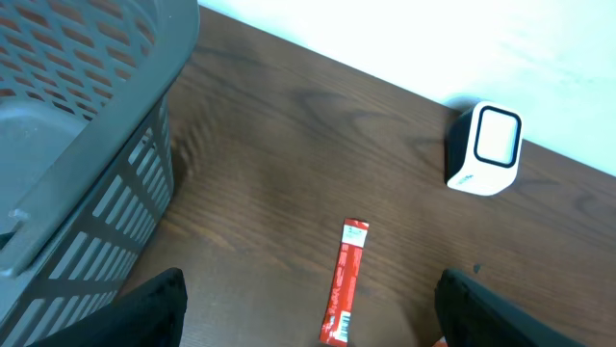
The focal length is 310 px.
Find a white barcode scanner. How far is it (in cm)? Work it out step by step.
Pixel: (484, 135)
Edges: (476, 194), (488, 102)
Span in pixels = √((488 - 476)² + (194 - 102)²) = 93 px
True span ≈ 14.1 cm
Depth = focal length · true span / span in pixels = 310 · 14.1 / 93 = 47.0 cm
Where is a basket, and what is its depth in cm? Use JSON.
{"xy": [94, 53], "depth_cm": 24.7}
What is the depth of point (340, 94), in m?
0.51
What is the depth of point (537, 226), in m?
0.51
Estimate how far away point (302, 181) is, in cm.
44.3
